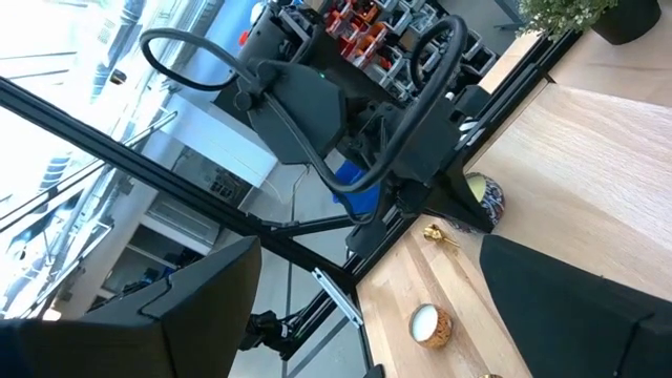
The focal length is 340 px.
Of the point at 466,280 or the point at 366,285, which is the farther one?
the point at 366,285

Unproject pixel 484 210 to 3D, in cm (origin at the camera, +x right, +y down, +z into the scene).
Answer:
(13.3, 1.7, 30.6)

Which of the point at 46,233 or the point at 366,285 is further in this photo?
the point at 46,233

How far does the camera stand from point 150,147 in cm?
486.0

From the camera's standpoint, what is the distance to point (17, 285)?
4.183 metres

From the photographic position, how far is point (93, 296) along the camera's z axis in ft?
15.632

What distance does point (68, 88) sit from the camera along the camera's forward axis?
3448mm

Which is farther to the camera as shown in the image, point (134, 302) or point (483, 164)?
point (483, 164)

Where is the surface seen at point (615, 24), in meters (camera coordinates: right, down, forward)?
(0.397, -0.238, 0.481)

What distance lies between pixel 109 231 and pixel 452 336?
527.7 centimetres

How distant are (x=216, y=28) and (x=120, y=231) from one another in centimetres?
304.1

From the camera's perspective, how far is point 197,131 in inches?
192.59

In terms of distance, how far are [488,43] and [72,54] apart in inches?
154.17

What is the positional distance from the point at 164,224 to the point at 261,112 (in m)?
5.125

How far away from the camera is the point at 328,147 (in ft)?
0.740

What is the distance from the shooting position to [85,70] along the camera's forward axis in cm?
344.7

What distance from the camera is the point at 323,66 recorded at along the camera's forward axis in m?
0.289
